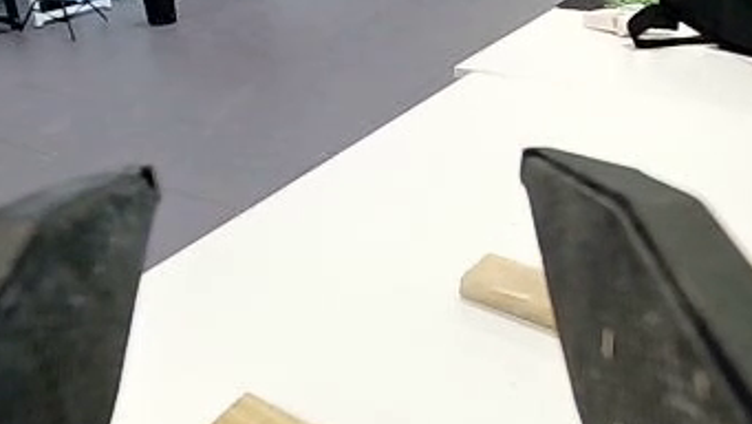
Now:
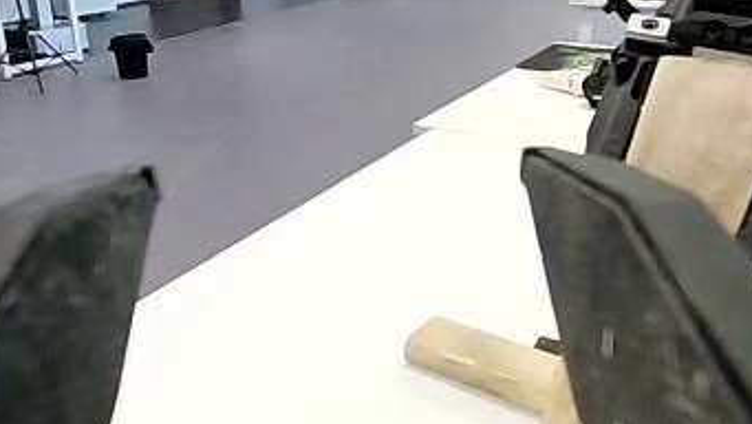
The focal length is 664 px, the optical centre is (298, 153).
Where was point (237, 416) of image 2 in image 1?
[301, 346]
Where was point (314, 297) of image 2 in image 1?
[366, 237]
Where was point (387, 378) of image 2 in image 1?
[443, 313]
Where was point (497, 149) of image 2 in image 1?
[539, 91]
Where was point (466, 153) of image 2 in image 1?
[509, 95]
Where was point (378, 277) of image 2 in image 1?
[427, 217]
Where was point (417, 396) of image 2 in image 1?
[472, 329]
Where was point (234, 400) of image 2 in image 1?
[297, 332]
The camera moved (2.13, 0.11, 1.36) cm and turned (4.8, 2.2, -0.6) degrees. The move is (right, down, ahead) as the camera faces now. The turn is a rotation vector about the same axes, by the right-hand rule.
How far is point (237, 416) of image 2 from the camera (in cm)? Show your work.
Same point in image 1: (301, 346)
Lens distortion: small
With the camera's turn undone = (301, 346) rotated by (-4.8, -2.2, 0.6) degrees = (273, 408)
Parallax in x = 273 - 237 = 36 px
Pixels from centre = 273 - 298 = -25 px
Depth = (focal length · move right - pixels from centre · move ahead) / parallax = (664 · 2.13 - (-25) · 1.36) / 36 = (1414.32 - (-34)) / 36 = 1448.32 / 36 = 40.2 cm
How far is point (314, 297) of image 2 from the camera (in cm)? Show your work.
Same point in image 1: (366, 237)
Lens distortion: small
With the camera's turn undone = (366, 237) rotated by (-4.8, -2.2, 0.6) degrees = (340, 294)
Parallax in x = 340 - 314 = 26 px
Pixels from centre = 340 - 298 = 42 px
Depth = (focal length · move right - pixels from centre · move ahead) / parallax = (664 · 2.13 - 42 · 1.36) / 26 = (1414.32 - 57.12) / 26 = 1357.2 / 26 = 52.2 cm
